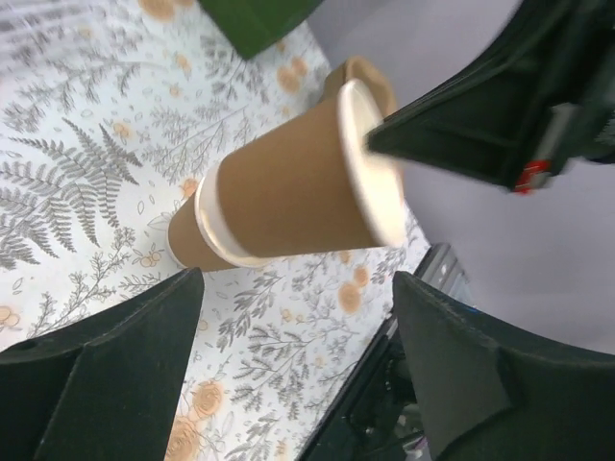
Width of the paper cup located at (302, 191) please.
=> 7.1cm
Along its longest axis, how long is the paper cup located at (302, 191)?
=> 11.0cm
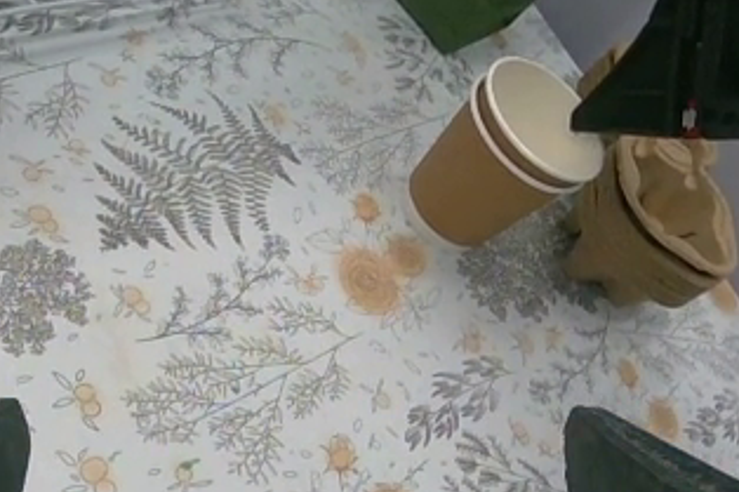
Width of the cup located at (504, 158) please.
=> 7.2cm
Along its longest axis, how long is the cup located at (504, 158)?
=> 11.9cm
